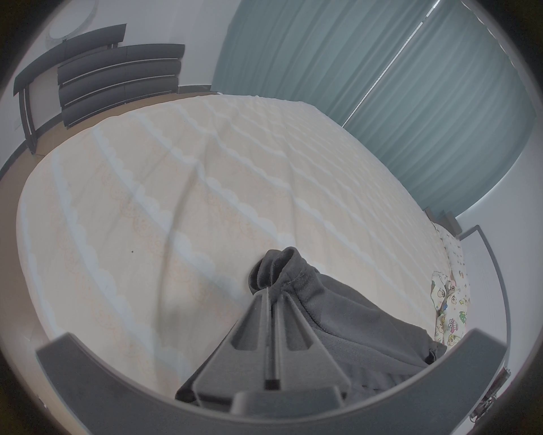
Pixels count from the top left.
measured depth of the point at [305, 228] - 19.2 cm.
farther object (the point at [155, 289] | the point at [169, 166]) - The point at [169, 166].
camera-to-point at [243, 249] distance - 14.3 cm.
